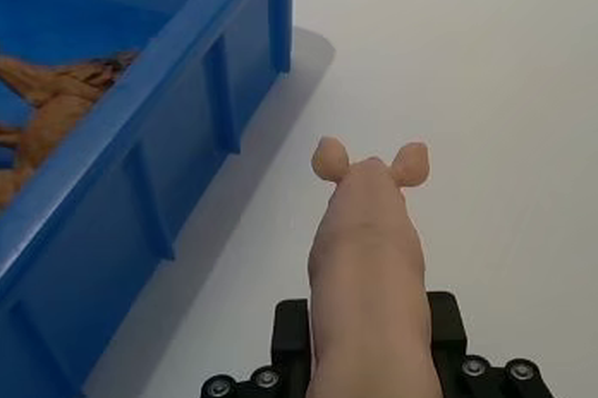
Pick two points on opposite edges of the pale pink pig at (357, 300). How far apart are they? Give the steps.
Real span ≈ 2.6 cm
Edges: (310, 300), (427, 300)
Span in pixels = 427 − 310 = 117 px
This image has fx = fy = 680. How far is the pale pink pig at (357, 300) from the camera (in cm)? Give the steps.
Depth = focal length × real span ÷ span in pixels = 680 × 2.6 ÷ 117 = 15.1 cm
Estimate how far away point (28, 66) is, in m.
0.204
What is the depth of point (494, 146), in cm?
25.0
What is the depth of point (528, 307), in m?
0.204
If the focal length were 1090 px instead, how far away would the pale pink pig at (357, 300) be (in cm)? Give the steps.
Depth = focal length × real span ÷ span in pixels = 1090 × 2.6 ÷ 117 = 24.2 cm
